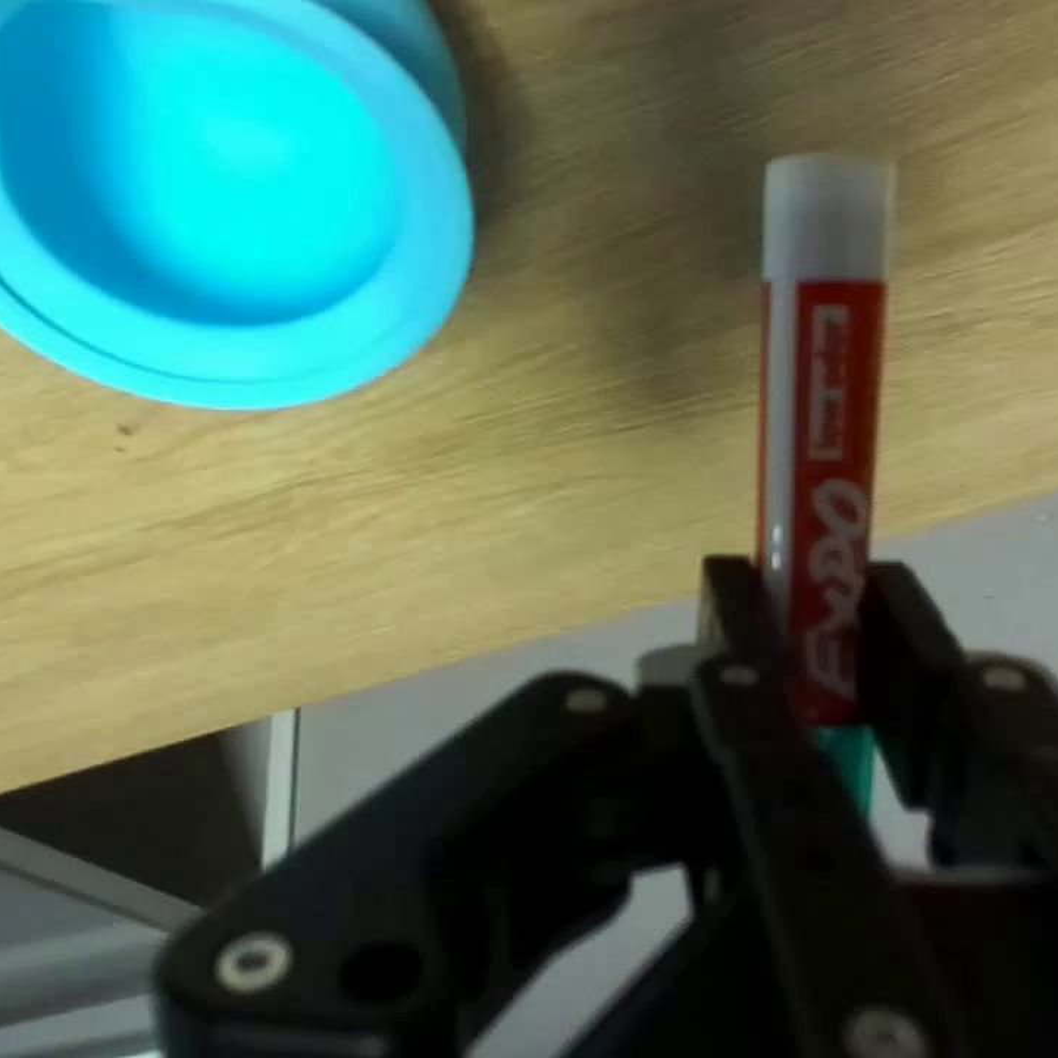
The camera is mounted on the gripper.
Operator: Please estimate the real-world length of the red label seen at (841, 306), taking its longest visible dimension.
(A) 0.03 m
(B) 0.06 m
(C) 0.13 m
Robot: B
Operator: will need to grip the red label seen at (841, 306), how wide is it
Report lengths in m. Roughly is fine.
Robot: 0.01 m
